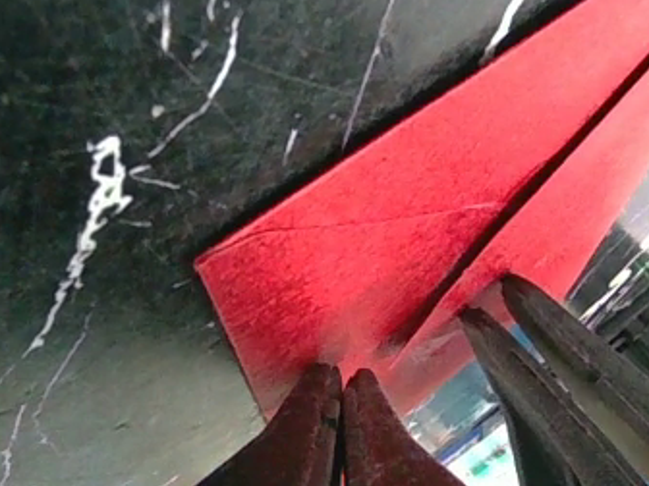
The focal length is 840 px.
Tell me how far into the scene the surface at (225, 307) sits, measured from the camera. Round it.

4 in.

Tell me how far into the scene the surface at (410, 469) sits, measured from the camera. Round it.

4 in.

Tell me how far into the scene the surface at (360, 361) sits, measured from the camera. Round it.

6 in.

